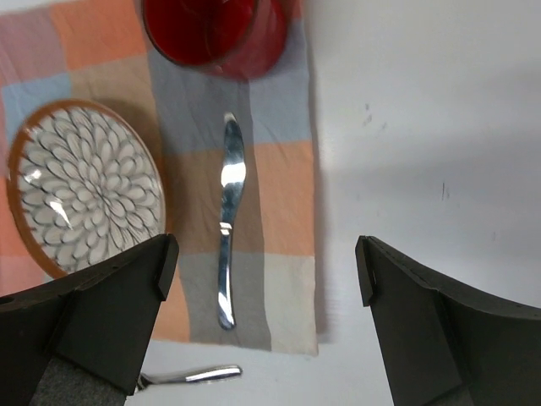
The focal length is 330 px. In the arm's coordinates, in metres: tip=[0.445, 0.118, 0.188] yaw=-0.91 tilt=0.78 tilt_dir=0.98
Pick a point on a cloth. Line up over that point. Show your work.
Cloth: pixel (83, 48)
Where the gripper would land: (326, 197)
Error right in the picture ≈ -0.255 m
Error up in the picture ≈ 0.149 m
Picture right, in the arm's axes = (cos(yaw), sin(yaw)) = (cos(-0.91), sin(-0.91)) = (0.614, -0.790)
Picture up, in the arm's axes = (-sin(yaw), cos(yaw)) = (0.790, 0.614)
Move = error right * picture right + error up * picture up = -0.255 * (0.614, -0.790) + 0.149 * (0.790, 0.614) = (-0.039, 0.293) m
Target = tip + move = (0.445, 0.118) + (-0.039, 0.293) = (0.406, 0.411) m
Distance to move = sqrt((-0.039)^2 + 0.293^2) = 0.296 m
Lined up before moving (within 0.02 m)? 0.296 >= 0.02, so no
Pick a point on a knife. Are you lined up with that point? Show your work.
Knife: pixel (233, 171)
Where the gripper would land: (326, 197)
Error right in the picture ≈ -0.088 m
Error up in the picture ≈ 0.024 m
Picture right, in the arm's axes = (cos(yaw), sin(yaw)) = (cos(-0.91), sin(-0.91)) = (0.614, -0.790)
Picture up, in the arm's axes = (-sin(yaw), cos(yaw)) = (0.790, 0.614)
Move = error right * picture right + error up * picture up = -0.088 * (0.614, -0.790) + 0.024 * (0.790, 0.614) = (-0.035, 0.084) m
Target = tip + move = (0.445, 0.118) + (-0.035, 0.084) = (0.410, 0.202) m
Distance to move = sqrt((-0.035)^2 + 0.084^2) = 0.091 m
Lined up (within 0.02 m)? 0.091 >= 0.02, so no
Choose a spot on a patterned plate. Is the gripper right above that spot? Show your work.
Patterned plate: pixel (85, 190)
Where the gripper would land: (326, 197)
Error right in the picture ≈ -0.268 m
Error up in the picture ≈ -0.002 m
Picture right, in the arm's axes = (cos(yaw), sin(yaw)) = (cos(-0.91), sin(-0.91)) = (0.614, -0.790)
Picture up, in the arm's axes = (-sin(yaw), cos(yaw)) = (0.790, 0.614)
Move = error right * picture right + error up * picture up = -0.268 * (0.614, -0.790) + (-0.002) * (0.790, 0.614) = (-0.166, 0.210) m
Target = tip + move = (0.445, 0.118) + (-0.166, 0.210) = (0.279, 0.328) m
Distance to move = sqrt((-0.166)^2 + 0.210^2) = 0.268 m
Lined up (within 0.02 m)? 0.268 >= 0.02, so no
